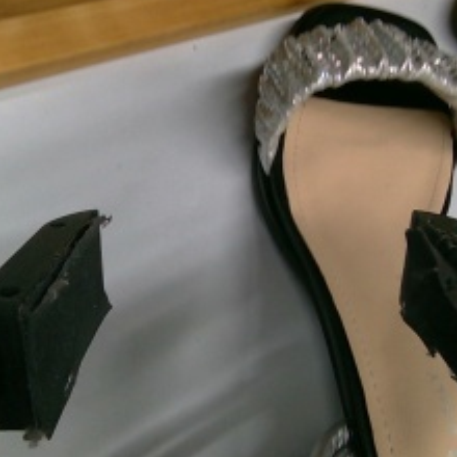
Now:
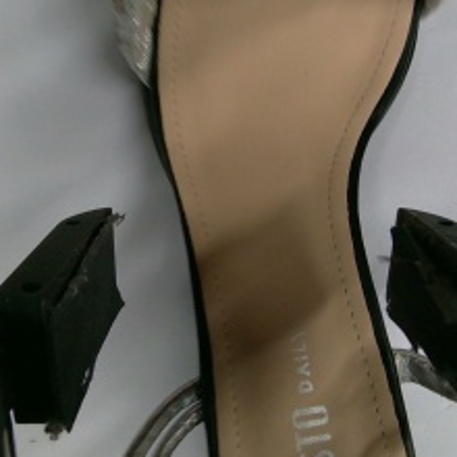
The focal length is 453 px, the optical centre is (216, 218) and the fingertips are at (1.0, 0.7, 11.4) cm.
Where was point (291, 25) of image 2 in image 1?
[375, 151]
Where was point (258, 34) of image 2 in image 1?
[354, 151]
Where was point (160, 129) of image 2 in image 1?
[285, 204]
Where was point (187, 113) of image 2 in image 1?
[307, 194]
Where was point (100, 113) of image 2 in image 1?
[214, 192]
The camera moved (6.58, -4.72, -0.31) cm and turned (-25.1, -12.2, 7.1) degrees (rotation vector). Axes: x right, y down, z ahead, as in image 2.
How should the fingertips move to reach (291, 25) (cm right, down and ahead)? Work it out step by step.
Match in image 1: (375, 151)
Lens distortion: small
Corrected for the turn = (375, 151) rotated by (25.1, 12.2, -7.1) degrees = (517, -143)
Shift in x = 517 - 291 = 226 px
Pixels from centre = 517 - 216 = 301 px
Depth = (focal length * move right - pixels from centre * move ahead) / shift = (453 * 6.58 - 301 * (-0.31)) / 226 = (2980.74 - (-93.31)) / 226 = 3074.05 / 226 = 13.6 cm
Right of the camera = (x - centre x) * depth / focal length = (291 - 216) * 13.6 / 453 = 2.3 cm
Down from the camera = (y - centre y) * depth / focal length = (25 - 218) * 13.6 / 453 = -5.8 cm
From the fingertips = (right, down, depth) - fingertips = (2.3, -5.8, 13.6) - (1.0, 0.7, 11.4) = (1.3, -6.5, 2.2) cm
Is that point where the fingertips would close? no
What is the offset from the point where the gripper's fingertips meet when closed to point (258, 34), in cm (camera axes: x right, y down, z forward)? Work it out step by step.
Match in image 1: (354, 151)
Lens distortion: small
Corrected for the turn = (354, 151) rotated by (25.1, 12.2, -7.1) degrees = (486, -136)
Shift in x = 486 - 258 = 228 px
Pixels from centre = 486 - 216 = 270 px
Depth = (focal length * move right - pixels from centre * move ahead) / shift = (453 * 6.58 - 270 * (-0.31)) / 228 = (2980.74 - (-83.7)) / 228 = 3064.44 / 228 = 13.4 cm
Right of the camera = (x - centre x) * depth / focal length = (258 - 216) * 13.4 / 453 = 1.2 cm
Down from the camera = (y - centre y) * depth / focal length = (34 - 218) * 13.4 / 453 = -5.4 cm
From the fingertips = (right, down, depth) - fingertips = (1.2, -5.4, 13.4) - (1.0, 0.7, 11.4) = (0.2, -6.1, 2.0) cm
Is that point where the fingertips would close? no
